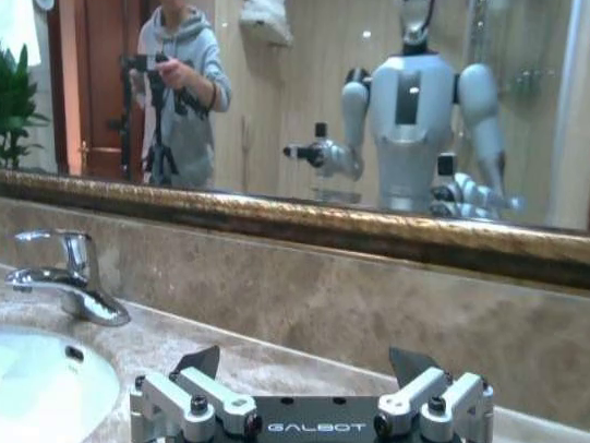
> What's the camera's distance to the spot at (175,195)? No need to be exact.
61 centimeters
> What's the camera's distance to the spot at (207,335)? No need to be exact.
58 centimeters
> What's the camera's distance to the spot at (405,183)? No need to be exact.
103 centimeters
